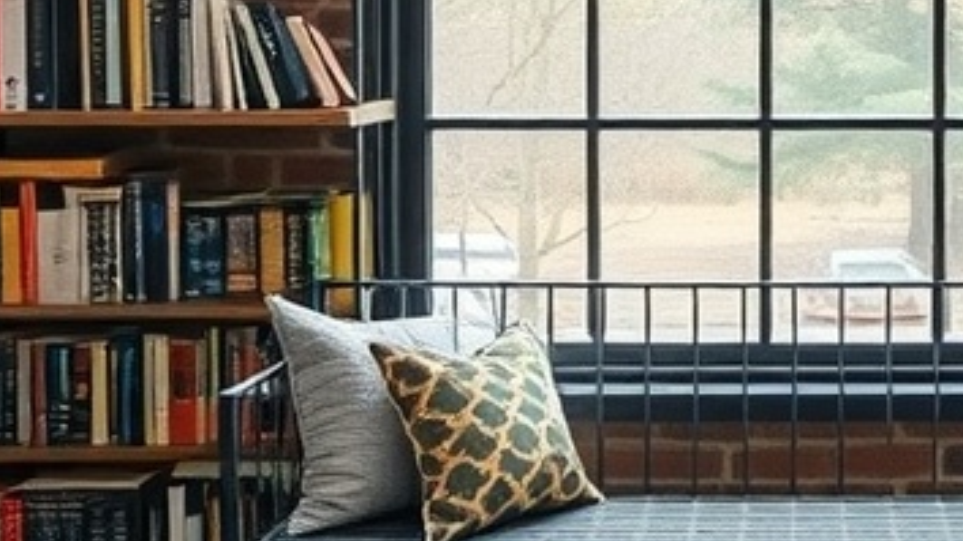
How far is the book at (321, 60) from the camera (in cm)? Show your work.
Endpoints: (301, 14), (341, 107)
Physical size ≈ 18.2 cm
Apparent size = √((341 − 301)² + (107 − 14)²) = 101 px
Focal length ≈ 1980 px
Depth = focal length × physical size ÷ apparent size = 1980 × 18.2 ÷ 101 = 356.8 cm
